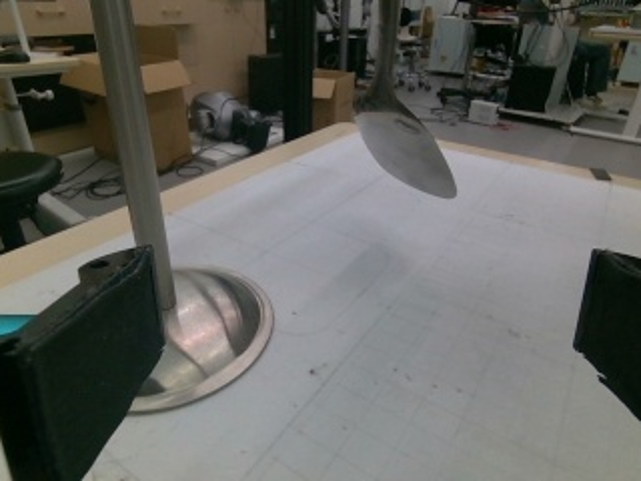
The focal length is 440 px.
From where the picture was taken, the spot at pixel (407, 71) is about 428.9 cm away.
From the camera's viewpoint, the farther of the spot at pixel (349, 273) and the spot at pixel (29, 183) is the spot at pixel (29, 183).
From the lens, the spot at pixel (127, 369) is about 8.0 cm away.
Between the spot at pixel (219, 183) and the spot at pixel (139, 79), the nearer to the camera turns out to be the spot at pixel (139, 79).
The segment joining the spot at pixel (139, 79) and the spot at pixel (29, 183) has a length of 101.2 cm.
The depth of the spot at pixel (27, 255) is 39.1 cm.
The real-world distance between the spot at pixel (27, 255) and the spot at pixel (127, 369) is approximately 38.7 cm.
